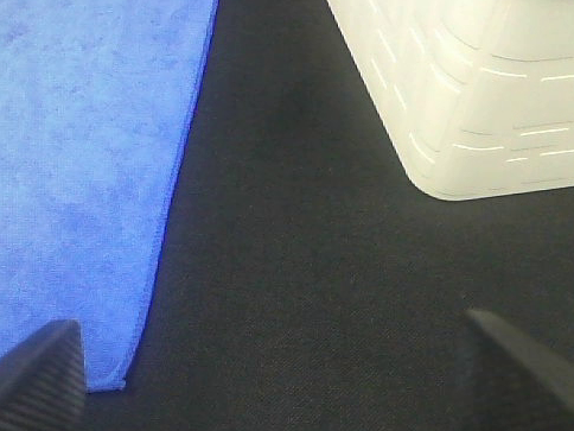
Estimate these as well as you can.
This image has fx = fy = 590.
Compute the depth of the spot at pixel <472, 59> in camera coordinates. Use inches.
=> 13.2 inches
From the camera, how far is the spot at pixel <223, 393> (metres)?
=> 0.346 metres
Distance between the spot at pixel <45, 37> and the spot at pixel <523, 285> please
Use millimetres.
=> 459 millimetres
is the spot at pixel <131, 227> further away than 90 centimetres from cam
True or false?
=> false
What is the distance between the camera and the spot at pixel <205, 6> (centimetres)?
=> 58.8 centimetres
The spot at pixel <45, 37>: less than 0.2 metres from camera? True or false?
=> false
